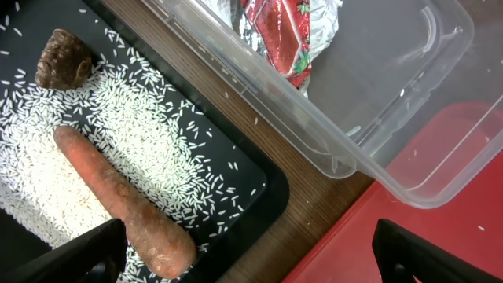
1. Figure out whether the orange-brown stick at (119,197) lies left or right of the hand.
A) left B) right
A) left
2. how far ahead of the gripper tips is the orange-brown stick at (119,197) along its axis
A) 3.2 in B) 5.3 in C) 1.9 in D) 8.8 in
A) 3.2 in
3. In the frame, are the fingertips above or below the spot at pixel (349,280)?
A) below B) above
B) above
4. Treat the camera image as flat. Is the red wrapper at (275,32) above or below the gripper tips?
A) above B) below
A) above
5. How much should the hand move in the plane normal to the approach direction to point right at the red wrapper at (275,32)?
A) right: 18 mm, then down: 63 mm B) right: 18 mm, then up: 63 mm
B) right: 18 mm, then up: 63 mm
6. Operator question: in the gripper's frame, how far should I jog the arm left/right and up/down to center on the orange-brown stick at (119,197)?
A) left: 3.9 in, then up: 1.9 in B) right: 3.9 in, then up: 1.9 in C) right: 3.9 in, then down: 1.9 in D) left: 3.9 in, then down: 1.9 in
D) left: 3.9 in, then down: 1.9 in
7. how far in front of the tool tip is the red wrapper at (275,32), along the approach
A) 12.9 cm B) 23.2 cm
A) 12.9 cm
